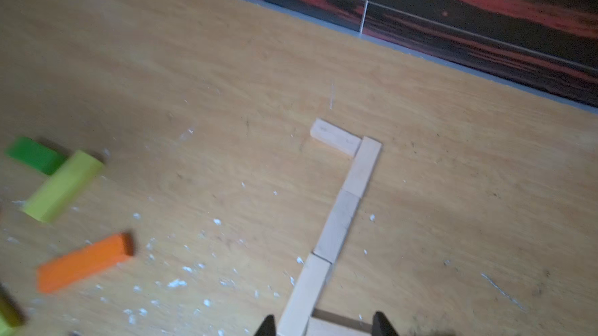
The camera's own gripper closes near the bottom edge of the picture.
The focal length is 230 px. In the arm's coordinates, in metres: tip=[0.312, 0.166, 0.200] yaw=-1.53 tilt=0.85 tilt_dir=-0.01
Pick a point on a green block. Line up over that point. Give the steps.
Green block: at (58, 191)
Spot straight below the gripper: (310, 306)
Gap right in the image ≈ -0.319 m
Gap up in the image ≈ 0.121 m
Image right, in the arm's axes = (cos(yaw), sin(yaw)) = (cos(-1.53), sin(-1.53)) = (0.041, -0.999)
Image up, in the arm's axes = (-sin(yaw), cos(yaw)) = (0.999, 0.041)
Move = gap right · image right + gap up · image up = -0.319 · (0.041, -0.999) + 0.121 · (0.999, 0.041) = (0.108, 0.324) m
Target = tip + move = (0.312, 0.166) + (0.108, 0.324) = (0.420, 0.490) m
Distance to move = √(0.108² + 0.324²) = 0.342 m
Lined up already (within 0.02 m)? 0.342 ≥ 0.02, so no
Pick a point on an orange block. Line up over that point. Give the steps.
Orange block: at (112, 251)
Spot straight below the gripper: (310, 306)
Gap right in the image ≈ -0.234 m
Gap up in the image ≈ 0.054 m
Image right, in the arm's axes = (cos(yaw), sin(yaw)) = (cos(-1.53), sin(-1.53)) = (0.041, -0.999)
Image up, in the arm's axes = (-sin(yaw), cos(yaw)) = (0.999, 0.041)
Move = gap right · image right + gap up · image up = -0.234 · (0.041, -0.999) + 0.054 · (0.999, 0.041) = (0.044, 0.236) m
Target = tip + move = (0.312, 0.166) + (0.044, 0.236) = (0.356, 0.402) m
Distance to move = √(0.044² + 0.236²) = 0.240 m
Lined up already (within 0.02 m)? 0.240 ≥ 0.02, so no
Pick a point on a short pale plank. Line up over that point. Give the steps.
Short pale plank: at (359, 175)
Spot straight below the gripper: (310, 306)
Gap right in the image ≈ 0.065 m
Gap up in the image ≈ 0.157 m
Image right, in the arm's axes = (cos(yaw), sin(yaw)) = (cos(-1.53), sin(-1.53)) = (0.041, -0.999)
Image up, in the arm's axes = (-sin(yaw), cos(yaw)) = (0.999, 0.041)
Move = gap right · image right + gap up · image up = 0.065 · (0.041, -0.999) + 0.157 · (0.999, 0.041) = (0.160, -0.058) m
Target = tip + move = (0.312, 0.166) + (0.160, -0.058) = (0.472, 0.108) m
Distance to move = √(0.160² + (-0.058)²) = 0.170 m
Lined up already (within 0.02 m)? 0.170 ≥ 0.02, so no
